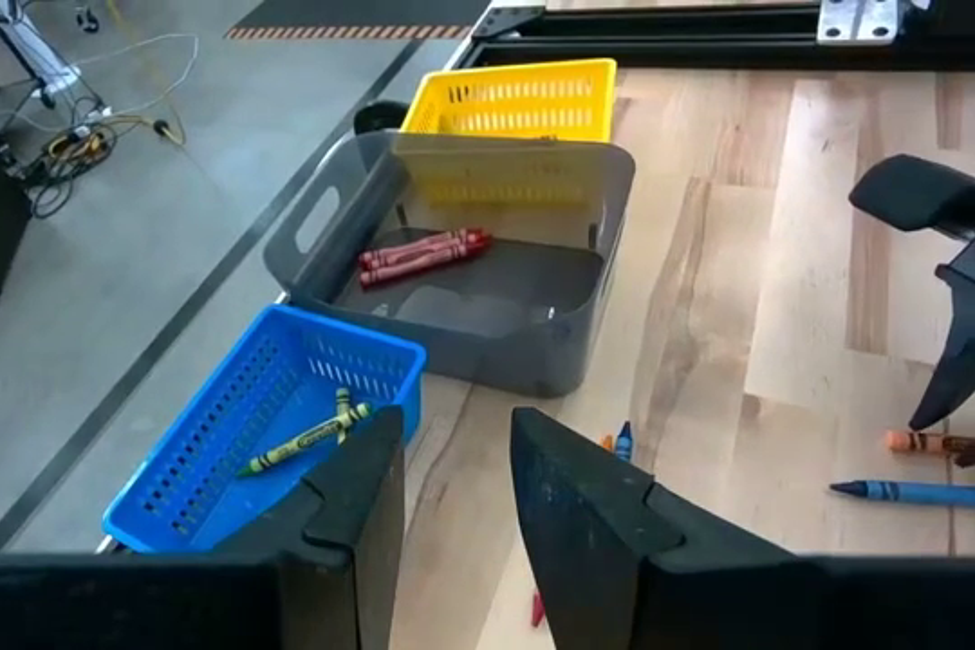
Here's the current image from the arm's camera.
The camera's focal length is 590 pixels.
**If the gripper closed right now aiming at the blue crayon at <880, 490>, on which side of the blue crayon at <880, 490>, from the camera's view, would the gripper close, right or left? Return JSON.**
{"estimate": "left"}

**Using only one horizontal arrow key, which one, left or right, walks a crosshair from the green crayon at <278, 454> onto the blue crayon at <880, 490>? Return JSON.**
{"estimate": "right"}

